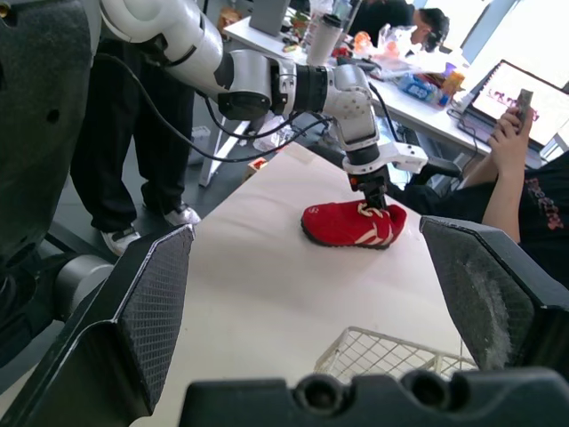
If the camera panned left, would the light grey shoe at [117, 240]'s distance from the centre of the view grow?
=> no
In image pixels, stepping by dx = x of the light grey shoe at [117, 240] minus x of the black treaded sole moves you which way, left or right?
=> left
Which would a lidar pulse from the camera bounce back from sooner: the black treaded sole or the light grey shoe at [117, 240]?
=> the black treaded sole
